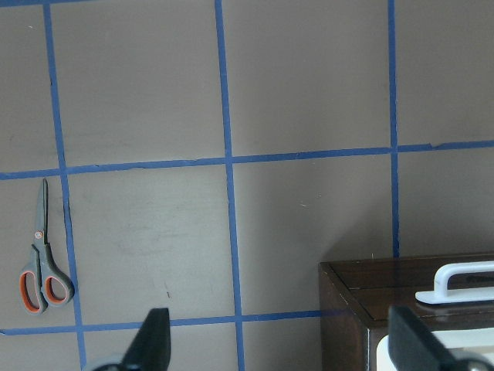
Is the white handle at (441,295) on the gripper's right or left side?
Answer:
Right.
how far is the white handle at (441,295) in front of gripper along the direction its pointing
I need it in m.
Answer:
0.197 m.
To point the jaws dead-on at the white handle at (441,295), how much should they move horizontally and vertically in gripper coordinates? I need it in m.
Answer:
0.185 m right, 0.075 m down.
